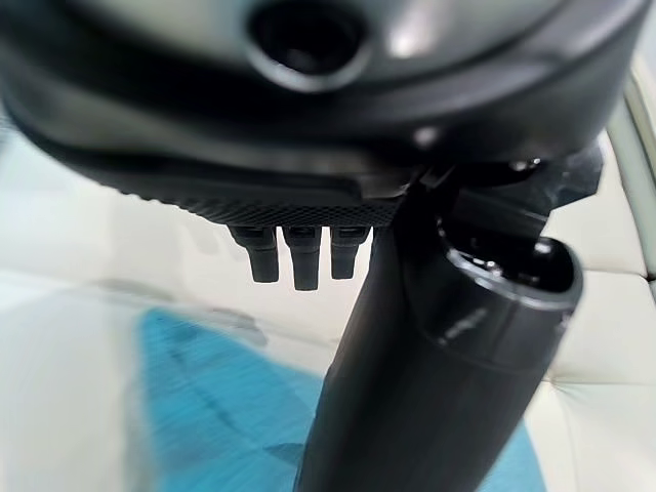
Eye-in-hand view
Tell me how far into the scene pixel (465, 429) sits, measured from the camera. Answer: 65 millimetres
Report the depth value at pixel (380, 220). Answer: 85 millimetres
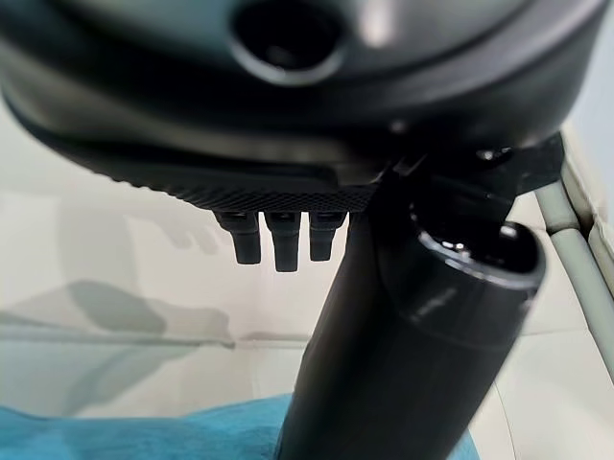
Tell me how far into the scene pixel (369, 433) sits, measured from the camera. Answer: 74 millimetres
Report the depth value at pixel (353, 172). Answer: 62 millimetres
